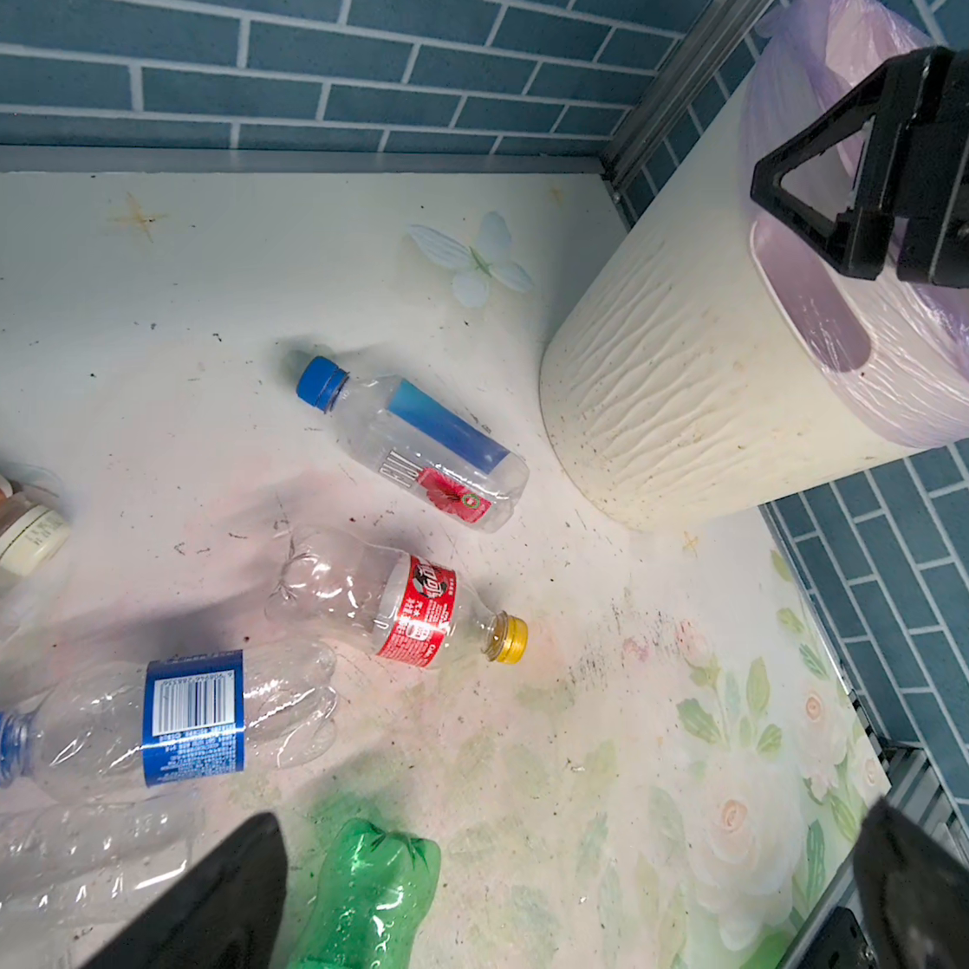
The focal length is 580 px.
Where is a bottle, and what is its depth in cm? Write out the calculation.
Pixel: (402, 432)
Edges: (303, 373), (514, 500)
Size in pixels = sqrt((514 - 303)^2 + (500 - 373)^2) = 246 px
Physical size: about 16.0 cm
Depth = focal length * physical size / size in pixels = 580 * 16.0 / 246 = 37.7 cm
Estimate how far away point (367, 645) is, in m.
0.35
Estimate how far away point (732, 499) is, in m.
0.45
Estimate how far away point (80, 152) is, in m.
0.39
